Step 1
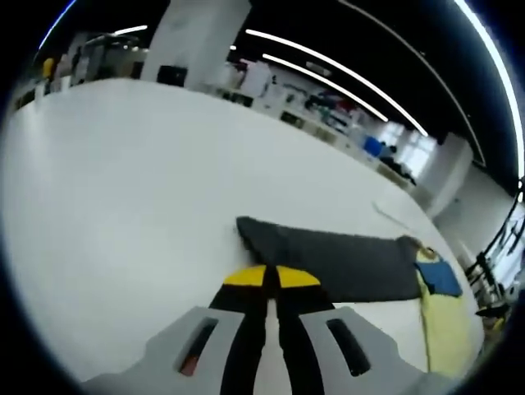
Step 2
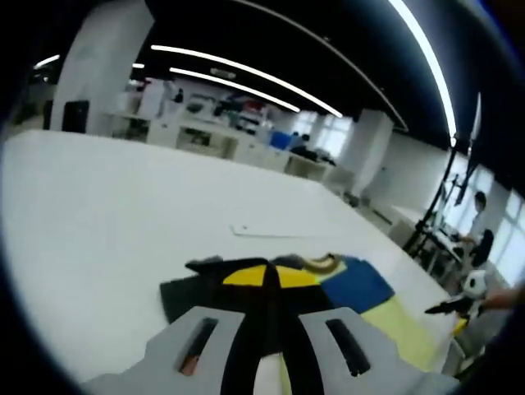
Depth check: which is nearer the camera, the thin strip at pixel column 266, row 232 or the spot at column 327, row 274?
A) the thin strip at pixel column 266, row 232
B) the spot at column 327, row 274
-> B
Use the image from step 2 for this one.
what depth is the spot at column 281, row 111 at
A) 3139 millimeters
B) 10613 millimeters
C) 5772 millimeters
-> C
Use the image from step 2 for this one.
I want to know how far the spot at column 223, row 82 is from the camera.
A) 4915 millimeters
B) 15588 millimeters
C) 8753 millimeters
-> A
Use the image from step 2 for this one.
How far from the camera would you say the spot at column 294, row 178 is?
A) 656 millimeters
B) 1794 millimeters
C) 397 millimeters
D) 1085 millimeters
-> D
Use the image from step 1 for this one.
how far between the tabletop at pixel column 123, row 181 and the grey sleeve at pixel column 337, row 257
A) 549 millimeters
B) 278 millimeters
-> B
